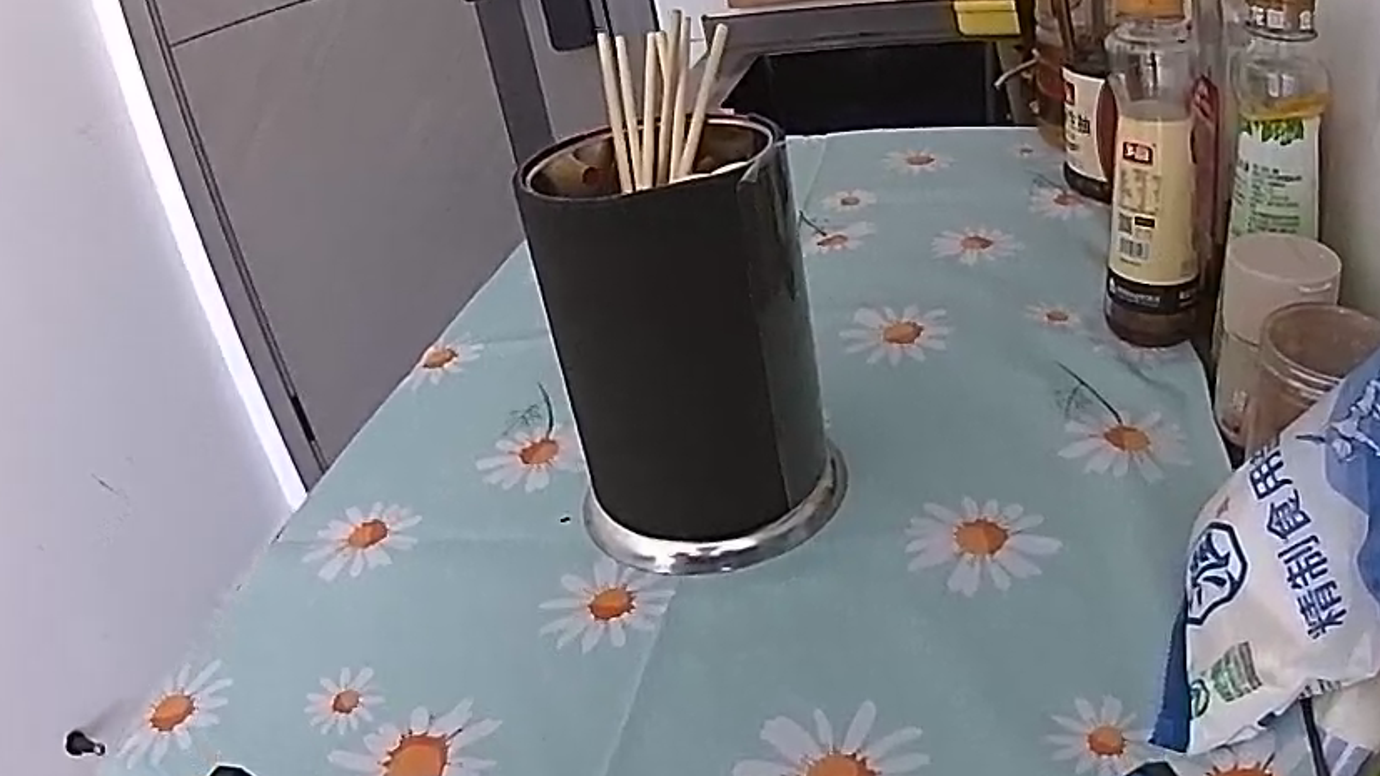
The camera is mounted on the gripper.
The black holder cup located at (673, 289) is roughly 98 millimetres across.
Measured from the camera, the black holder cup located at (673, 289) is 359 millimetres away.
